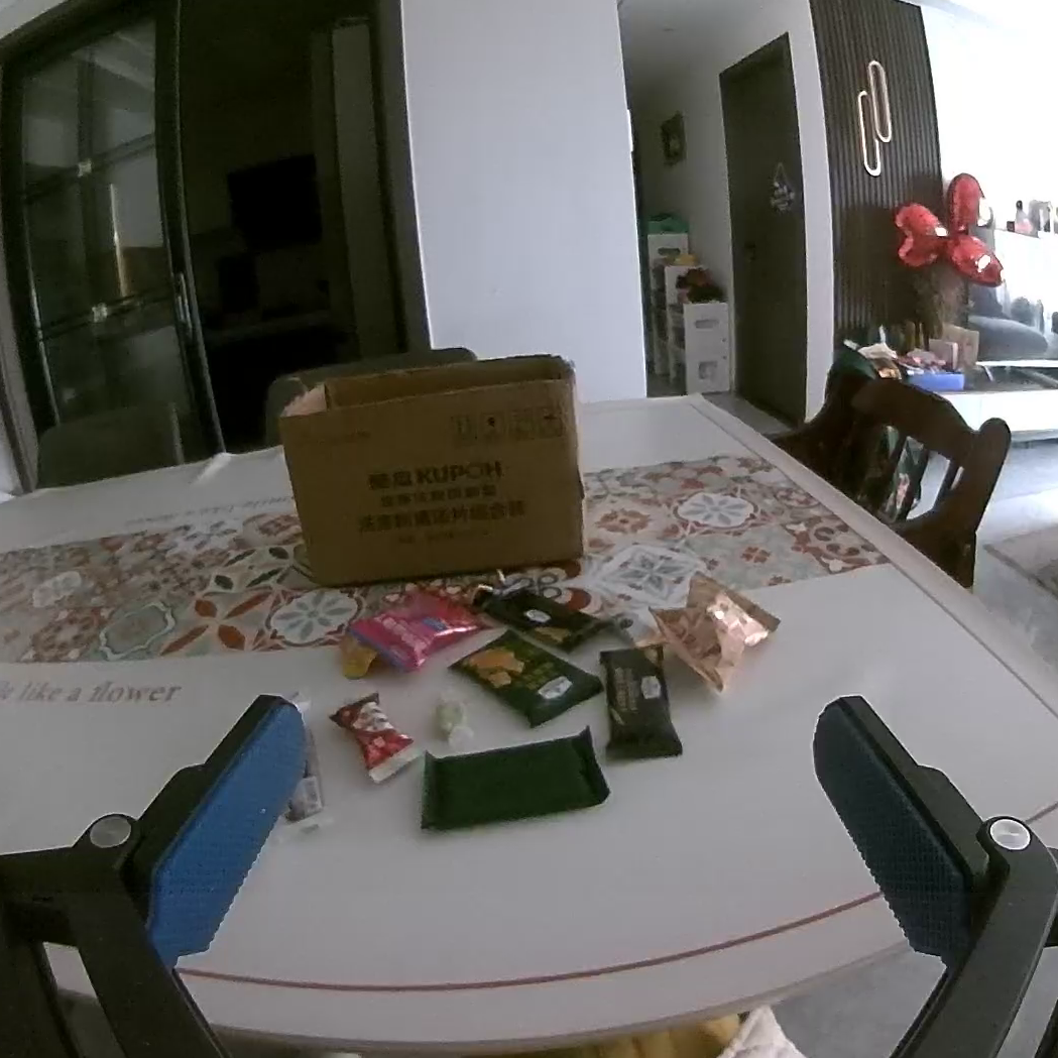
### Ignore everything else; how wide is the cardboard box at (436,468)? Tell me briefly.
Looks like 22.4cm.

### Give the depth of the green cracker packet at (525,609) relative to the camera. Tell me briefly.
The depth is 43.5cm.

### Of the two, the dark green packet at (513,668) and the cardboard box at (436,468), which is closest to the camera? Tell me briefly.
The dark green packet, it seems.

